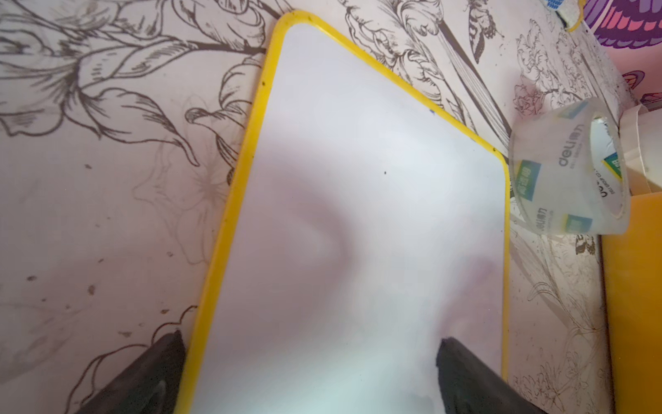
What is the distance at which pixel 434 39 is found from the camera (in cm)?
19.0

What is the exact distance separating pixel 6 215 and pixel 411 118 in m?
0.175

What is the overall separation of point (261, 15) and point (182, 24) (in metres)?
0.035

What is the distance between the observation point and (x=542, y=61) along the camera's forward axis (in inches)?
11.58

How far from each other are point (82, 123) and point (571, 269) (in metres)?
0.375

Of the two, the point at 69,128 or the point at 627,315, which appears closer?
the point at 69,128

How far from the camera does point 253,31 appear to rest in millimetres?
115

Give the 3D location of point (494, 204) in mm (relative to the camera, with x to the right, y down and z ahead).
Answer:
(119, -3, 213)

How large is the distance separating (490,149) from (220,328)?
0.706 feet

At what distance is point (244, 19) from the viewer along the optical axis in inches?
4.44

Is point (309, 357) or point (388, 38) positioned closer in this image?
point (309, 357)

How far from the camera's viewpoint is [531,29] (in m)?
0.286

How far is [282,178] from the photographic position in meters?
0.117

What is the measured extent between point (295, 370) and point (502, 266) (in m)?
0.170

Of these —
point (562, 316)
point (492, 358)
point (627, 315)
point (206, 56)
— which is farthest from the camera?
point (627, 315)

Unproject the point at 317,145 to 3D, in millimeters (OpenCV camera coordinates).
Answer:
(-7, -27, 128)

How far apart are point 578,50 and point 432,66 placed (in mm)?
311

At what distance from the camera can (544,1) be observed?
1.035ft

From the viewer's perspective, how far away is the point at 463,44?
8.29 inches

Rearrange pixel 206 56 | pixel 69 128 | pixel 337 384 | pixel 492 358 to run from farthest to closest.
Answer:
pixel 492 358
pixel 337 384
pixel 206 56
pixel 69 128

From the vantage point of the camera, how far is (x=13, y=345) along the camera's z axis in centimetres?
6.9

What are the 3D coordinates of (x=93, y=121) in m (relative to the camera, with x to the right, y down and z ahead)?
(-0.076, -0.025, 0.082)

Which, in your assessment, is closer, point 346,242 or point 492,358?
point 346,242
